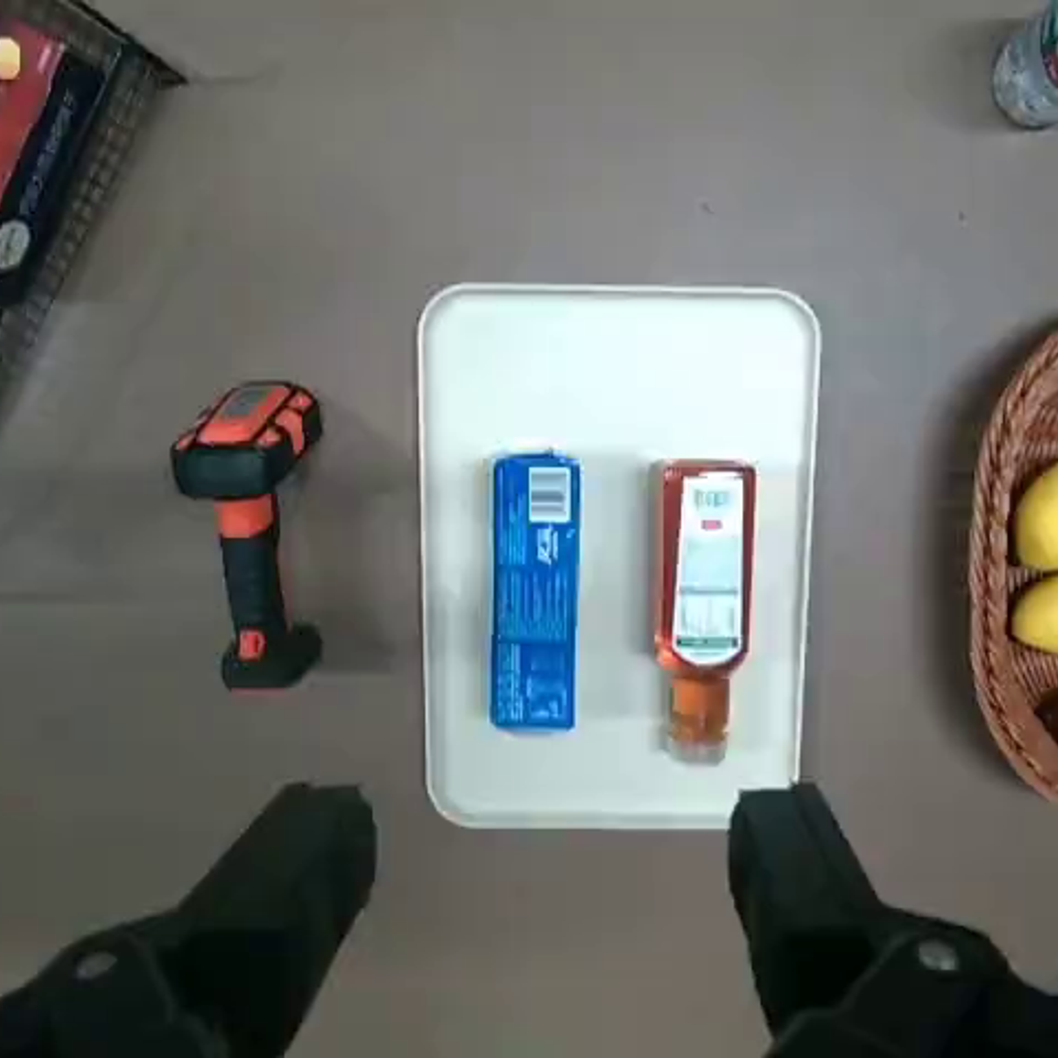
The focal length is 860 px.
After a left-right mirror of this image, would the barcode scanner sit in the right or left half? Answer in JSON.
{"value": "right"}
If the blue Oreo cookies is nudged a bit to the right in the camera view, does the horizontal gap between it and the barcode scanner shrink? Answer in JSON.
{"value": "no"}
